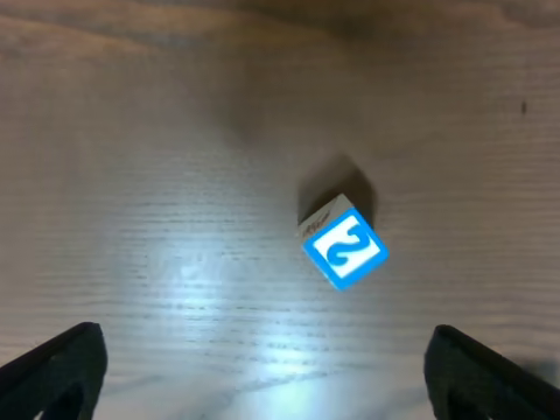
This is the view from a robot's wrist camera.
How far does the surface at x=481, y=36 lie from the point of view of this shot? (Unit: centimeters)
18.2 centimeters
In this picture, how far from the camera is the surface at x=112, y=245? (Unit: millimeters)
203 millimeters
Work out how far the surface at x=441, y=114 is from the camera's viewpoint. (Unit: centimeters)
19.0 centimeters
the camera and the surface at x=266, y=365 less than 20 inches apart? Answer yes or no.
yes
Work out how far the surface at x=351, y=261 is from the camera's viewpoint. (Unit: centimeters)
17.5 centimeters
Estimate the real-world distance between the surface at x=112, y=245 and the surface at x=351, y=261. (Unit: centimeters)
12.7 centimeters
